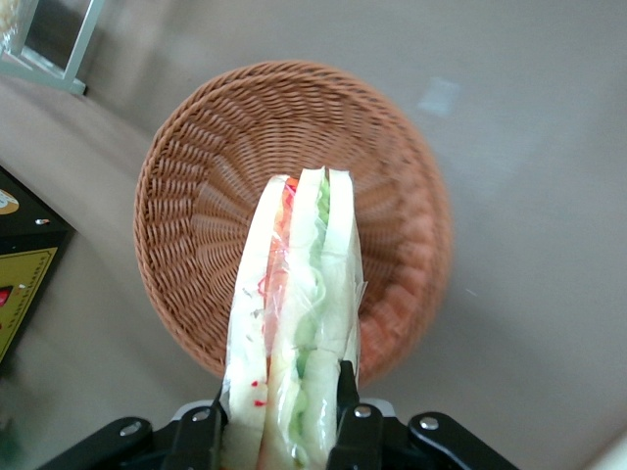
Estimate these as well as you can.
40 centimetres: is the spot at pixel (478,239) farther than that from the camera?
no
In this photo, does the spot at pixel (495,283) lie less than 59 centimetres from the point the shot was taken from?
yes
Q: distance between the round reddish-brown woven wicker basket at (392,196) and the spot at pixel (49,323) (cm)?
46.5 centimetres
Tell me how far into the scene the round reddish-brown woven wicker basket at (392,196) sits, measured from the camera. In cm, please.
34.1 centimetres
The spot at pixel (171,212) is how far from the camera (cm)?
38.7 centimetres
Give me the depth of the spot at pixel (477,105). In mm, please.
329 millimetres
